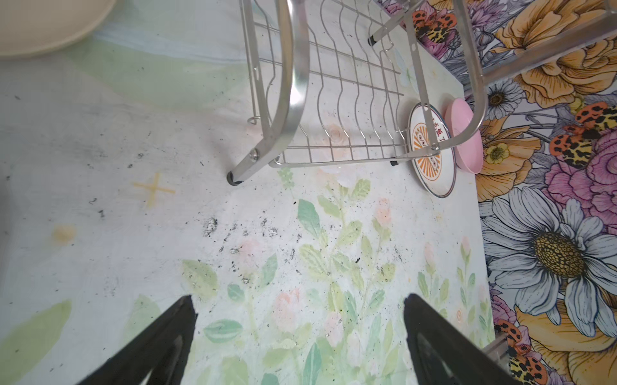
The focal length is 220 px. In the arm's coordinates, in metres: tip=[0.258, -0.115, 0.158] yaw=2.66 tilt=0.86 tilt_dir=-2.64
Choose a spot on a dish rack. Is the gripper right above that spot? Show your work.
Dish rack: pixel (328, 55)
Where the gripper would land: (217, 270)
Offset right in the image ≈ 0.148 m
Offset up in the image ≈ 0.300 m
Image right, in the arm's axes = (cos(yaw), sin(yaw)) = (cos(2.66), sin(2.66)) = (-0.886, 0.463)
Image up, in the arm's axes = (-sin(yaw), cos(yaw)) = (-0.463, -0.886)
Move = offset right · image right + offset up · image up = 0.148 · (-0.886, 0.463) + 0.300 · (-0.463, -0.886) = (-0.270, -0.197) m
New position = tip + move = (0.258, -0.115) + (-0.270, -0.197) = (-0.012, -0.312) m
Length of the move = √((-0.270)² + (-0.197)²) = 0.334 m
Lined up (within 0.02 m)? 0.334 ≥ 0.02, so no
